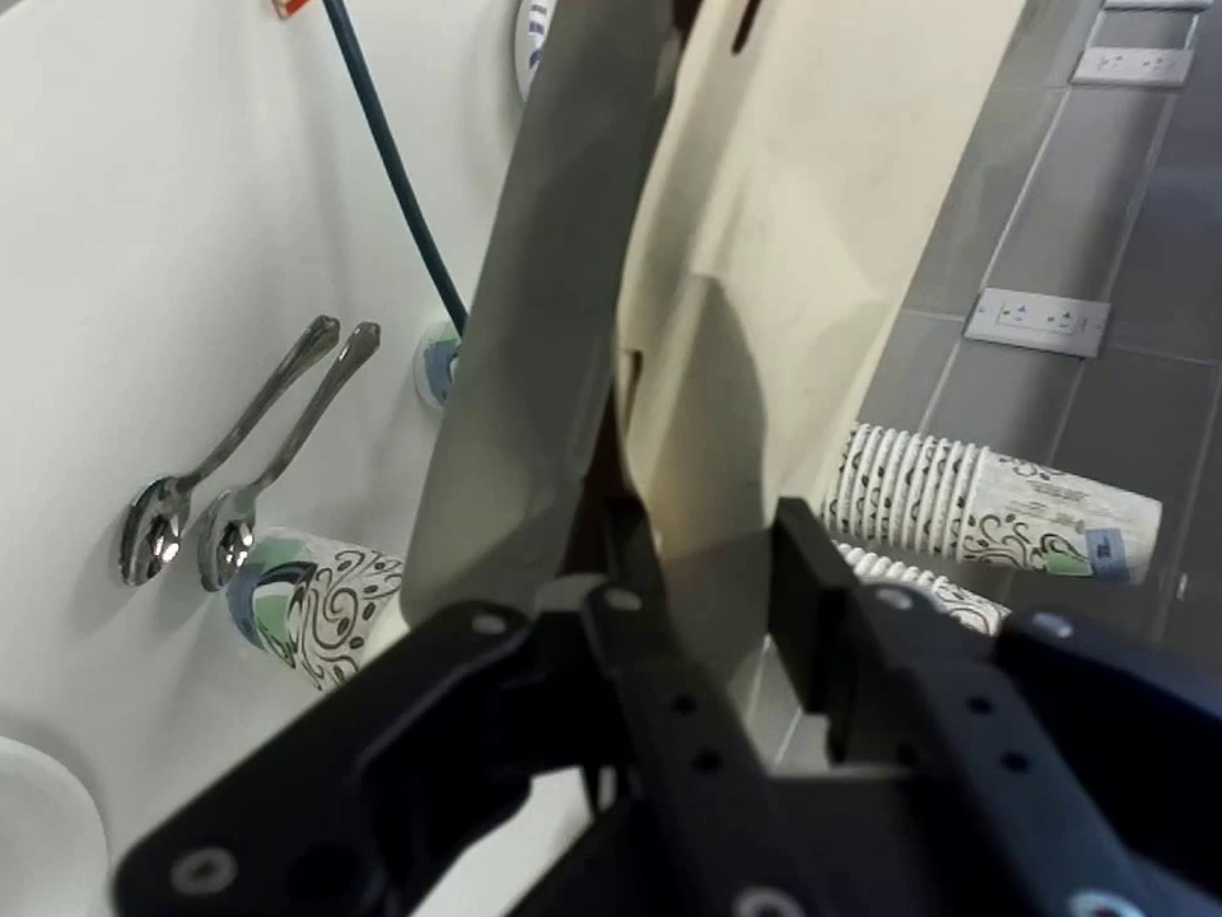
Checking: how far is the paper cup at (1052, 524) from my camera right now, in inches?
It's about 24.8in away.
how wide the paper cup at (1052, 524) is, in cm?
Just about 6.9cm.
